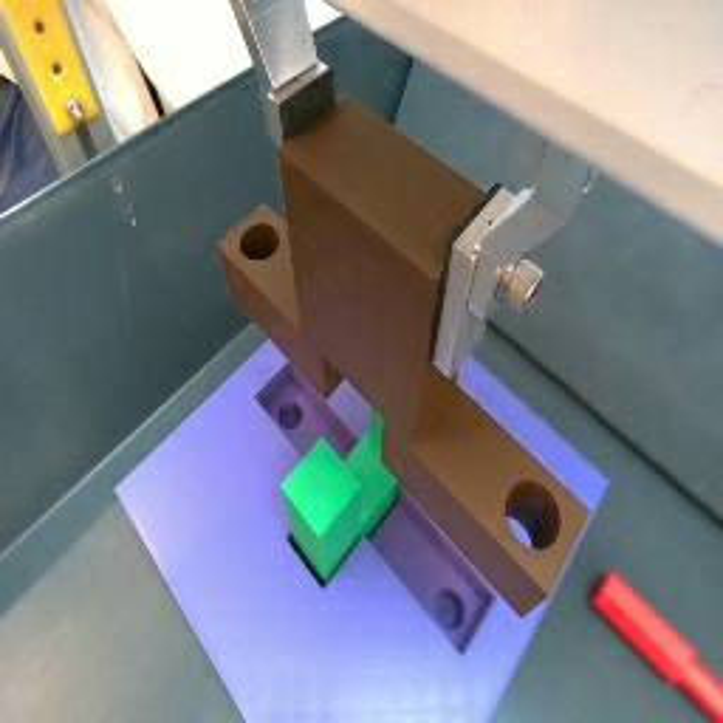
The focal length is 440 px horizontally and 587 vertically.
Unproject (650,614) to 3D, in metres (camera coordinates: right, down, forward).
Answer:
(0.193, 0.123, 0.283)

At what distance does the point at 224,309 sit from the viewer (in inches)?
15.34

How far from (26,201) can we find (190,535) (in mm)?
182

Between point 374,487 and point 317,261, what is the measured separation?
0.502 ft

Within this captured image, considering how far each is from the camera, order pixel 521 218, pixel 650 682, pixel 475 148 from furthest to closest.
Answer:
pixel 475 148, pixel 650 682, pixel 521 218

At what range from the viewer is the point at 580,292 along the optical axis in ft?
1.201

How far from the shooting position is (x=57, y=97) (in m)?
0.299

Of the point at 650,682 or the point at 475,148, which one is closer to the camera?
the point at 650,682

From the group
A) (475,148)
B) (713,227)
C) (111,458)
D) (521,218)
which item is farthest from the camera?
(475,148)

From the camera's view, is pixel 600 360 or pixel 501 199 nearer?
pixel 501 199

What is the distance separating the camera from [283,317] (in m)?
0.199

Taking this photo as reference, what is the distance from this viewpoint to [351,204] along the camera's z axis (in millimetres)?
123

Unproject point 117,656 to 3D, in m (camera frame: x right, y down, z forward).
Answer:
(-0.155, 0.146, 0.286)

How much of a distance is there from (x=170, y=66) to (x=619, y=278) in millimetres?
371

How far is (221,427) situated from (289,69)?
0.211 metres

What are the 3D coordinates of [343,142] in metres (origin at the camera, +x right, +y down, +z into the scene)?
(-0.003, -0.050, 0.135)

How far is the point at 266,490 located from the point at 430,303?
0.653ft

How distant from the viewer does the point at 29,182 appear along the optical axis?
576 millimetres

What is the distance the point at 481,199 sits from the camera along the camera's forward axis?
0.123m

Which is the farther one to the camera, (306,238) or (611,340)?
(611,340)

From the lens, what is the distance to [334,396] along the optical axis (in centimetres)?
31.6

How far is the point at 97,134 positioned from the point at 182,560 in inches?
9.70

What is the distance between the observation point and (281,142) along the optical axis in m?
0.138
